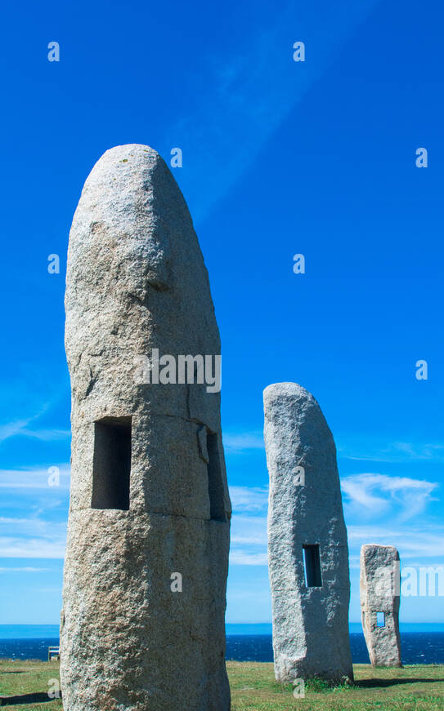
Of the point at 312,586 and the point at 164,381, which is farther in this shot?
the point at 312,586

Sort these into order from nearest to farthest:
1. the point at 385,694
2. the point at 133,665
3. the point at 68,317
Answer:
the point at 133,665 < the point at 68,317 < the point at 385,694

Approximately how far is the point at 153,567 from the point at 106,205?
12.9ft

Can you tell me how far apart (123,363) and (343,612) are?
9426mm

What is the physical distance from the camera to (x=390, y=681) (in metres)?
17.2

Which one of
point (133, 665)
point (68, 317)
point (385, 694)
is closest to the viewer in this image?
point (133, 665)

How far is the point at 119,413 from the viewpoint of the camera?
8428 mm

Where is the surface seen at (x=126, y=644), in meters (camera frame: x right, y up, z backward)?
(-0.91, -2.77, -7.78)

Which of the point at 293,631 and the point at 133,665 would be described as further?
the point at 293,631

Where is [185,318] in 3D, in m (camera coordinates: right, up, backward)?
(-0.40, 0.39, -9.06)

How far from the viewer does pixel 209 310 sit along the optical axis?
986 centimetres

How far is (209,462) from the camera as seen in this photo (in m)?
9.62

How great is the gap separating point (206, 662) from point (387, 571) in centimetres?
1556

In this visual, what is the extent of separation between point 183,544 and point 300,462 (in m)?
8.17

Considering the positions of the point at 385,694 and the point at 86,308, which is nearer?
the point at 86,308

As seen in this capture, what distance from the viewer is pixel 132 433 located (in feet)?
27.1

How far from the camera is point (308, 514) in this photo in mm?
16166

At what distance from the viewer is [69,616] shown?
319 inches

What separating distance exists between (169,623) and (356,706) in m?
6.14

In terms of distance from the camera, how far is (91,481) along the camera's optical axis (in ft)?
27.9

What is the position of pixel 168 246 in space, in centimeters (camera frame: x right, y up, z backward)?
(-58, 117, -902)

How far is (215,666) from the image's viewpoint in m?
8.78

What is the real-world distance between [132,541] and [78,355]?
2167mm
